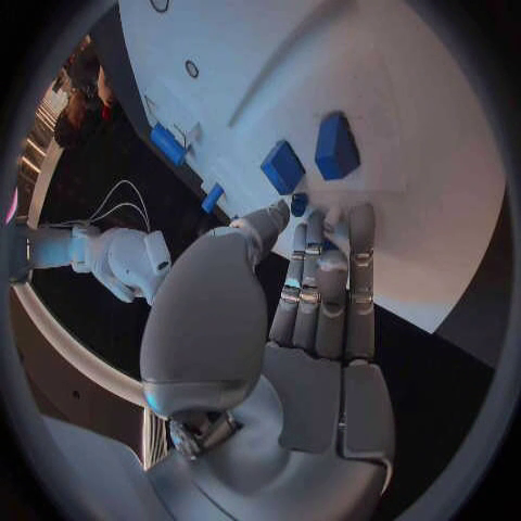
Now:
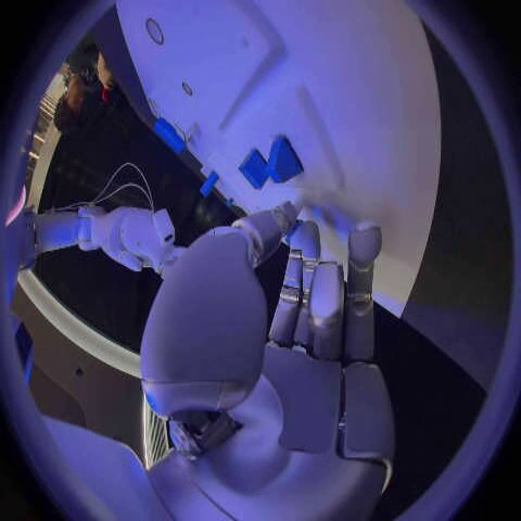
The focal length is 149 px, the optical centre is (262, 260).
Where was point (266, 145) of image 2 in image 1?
[306, 131]
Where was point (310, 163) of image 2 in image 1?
[372, 155]
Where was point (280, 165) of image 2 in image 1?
[340, 153]
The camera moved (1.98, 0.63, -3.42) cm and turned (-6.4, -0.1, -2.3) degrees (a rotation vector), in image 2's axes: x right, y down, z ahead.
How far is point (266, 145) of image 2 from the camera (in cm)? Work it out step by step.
Same point in image 1: (306, 131)
Lens distortion: too large to triangulate
Depth ≈ 9.0 cm
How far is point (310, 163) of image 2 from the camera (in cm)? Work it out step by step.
Same point in image 1: (372, 155)
Lens distortion: too large to triangulate
Depth ≈ 7.6 cm
